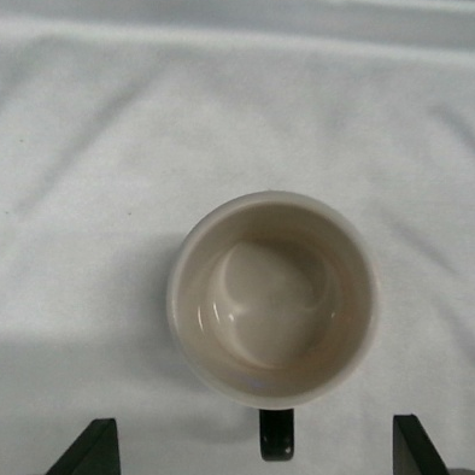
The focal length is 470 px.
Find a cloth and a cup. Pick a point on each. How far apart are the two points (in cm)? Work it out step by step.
Cloth: at (88, 106), depth: about 29.1 cm
Cup: at (274, 300), depth: about 27.6 cm
Gap in the image plane: about 16.8 cm
Depth gap = 29.1 - 27.6 = 1.5 cm
Distance = sqrt(gap in the image plane^2 + depth gap^2) = sqrt(16.8^2 + 1.5^2) = 16.9 cm
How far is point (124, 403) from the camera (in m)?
0.268
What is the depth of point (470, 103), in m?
0.295
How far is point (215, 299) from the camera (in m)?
0.273
